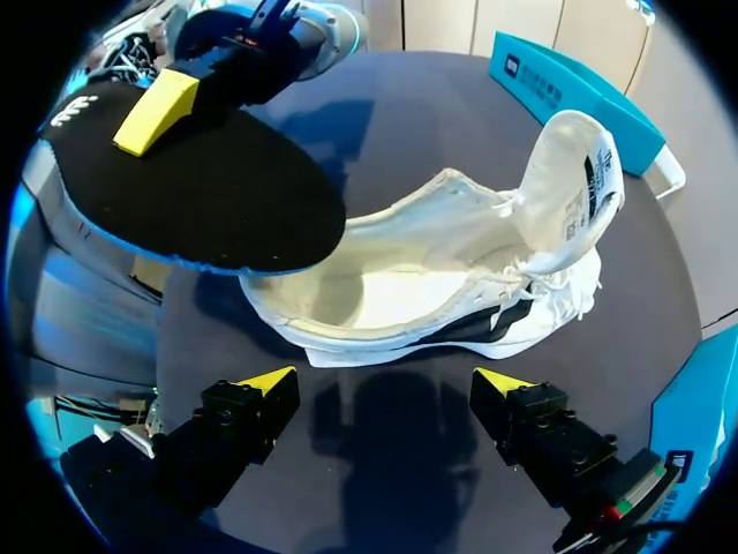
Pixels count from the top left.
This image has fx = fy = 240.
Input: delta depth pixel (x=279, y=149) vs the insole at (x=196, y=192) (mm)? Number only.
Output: 30
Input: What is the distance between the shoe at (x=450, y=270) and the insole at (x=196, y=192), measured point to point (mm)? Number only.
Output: 182
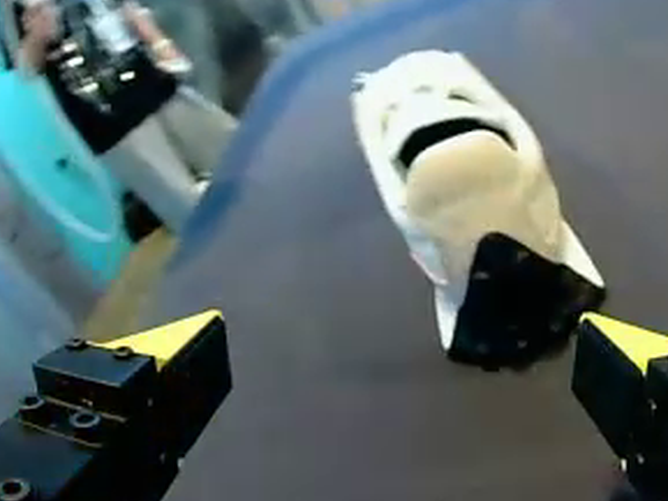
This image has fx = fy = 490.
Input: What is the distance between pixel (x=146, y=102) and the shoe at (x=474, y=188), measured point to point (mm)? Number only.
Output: 1359
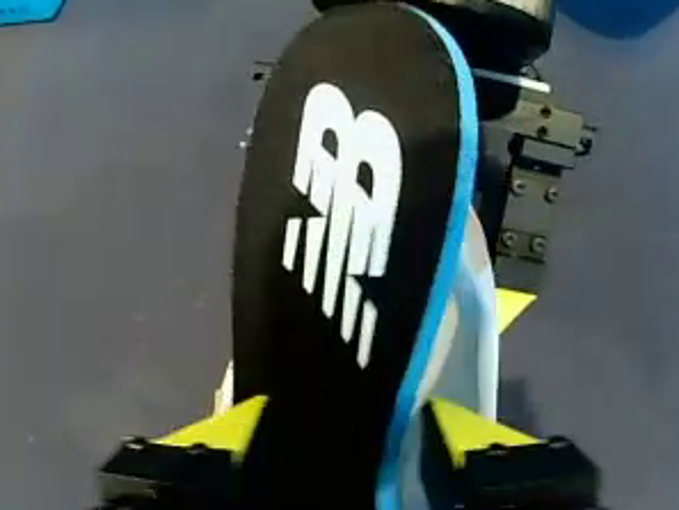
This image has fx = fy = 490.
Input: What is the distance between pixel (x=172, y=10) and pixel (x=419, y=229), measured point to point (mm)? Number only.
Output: 289
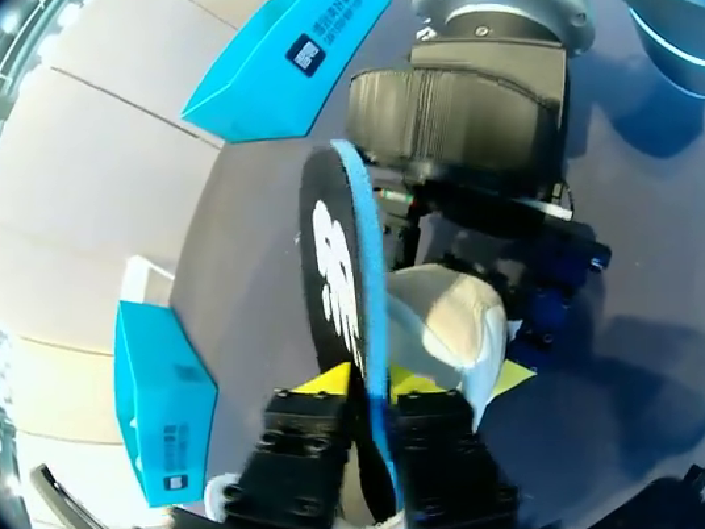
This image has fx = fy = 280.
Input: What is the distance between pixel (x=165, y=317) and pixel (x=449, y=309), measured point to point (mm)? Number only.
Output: 604
